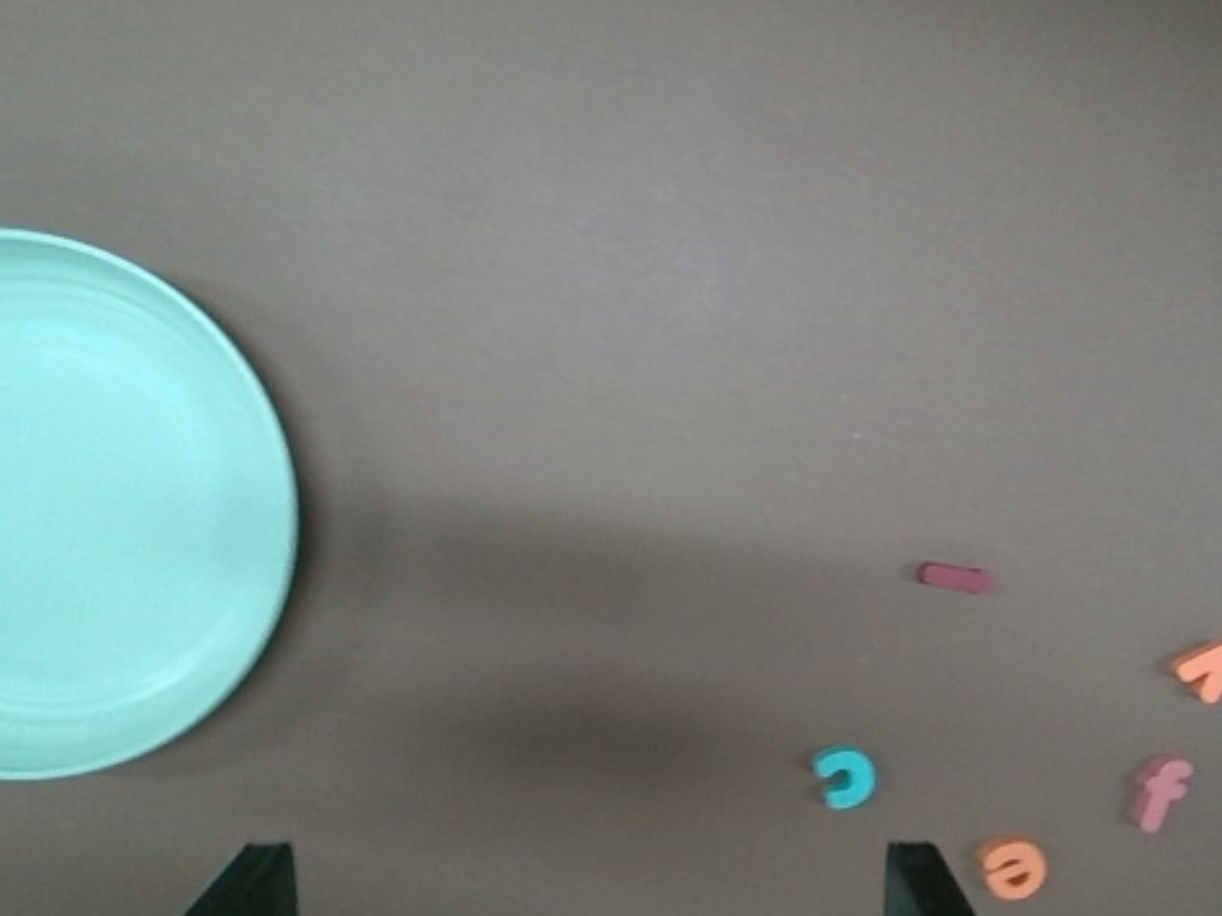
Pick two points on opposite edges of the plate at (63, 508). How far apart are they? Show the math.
True span ≈ 19.4 cm
Edges: (61, 240), (61, 775)
Apparent span = 775 - 240 = 535 px
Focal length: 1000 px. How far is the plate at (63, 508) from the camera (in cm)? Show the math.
Distance = focal length * true span / apparent span = 1000 * 19.4 / 535 = 36.3 cm
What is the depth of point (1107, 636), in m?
0.415
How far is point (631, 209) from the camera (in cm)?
38.4
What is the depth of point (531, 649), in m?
0.399
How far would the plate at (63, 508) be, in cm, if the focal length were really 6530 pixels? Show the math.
Distance = focal length * true span / apparent span = 6530 * 19.4 / 535 = 236.8 cm
